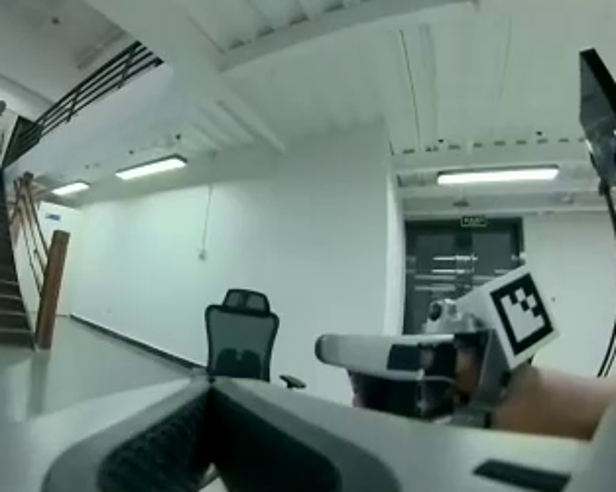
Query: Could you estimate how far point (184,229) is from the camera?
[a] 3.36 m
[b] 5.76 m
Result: a
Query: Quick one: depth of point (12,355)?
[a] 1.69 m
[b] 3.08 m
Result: a
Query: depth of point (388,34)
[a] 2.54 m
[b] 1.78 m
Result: b
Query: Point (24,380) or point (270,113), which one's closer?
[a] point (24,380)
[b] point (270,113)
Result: a
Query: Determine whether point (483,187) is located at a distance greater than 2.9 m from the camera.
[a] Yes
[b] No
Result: a
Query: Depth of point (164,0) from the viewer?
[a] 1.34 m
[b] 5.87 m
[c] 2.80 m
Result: a
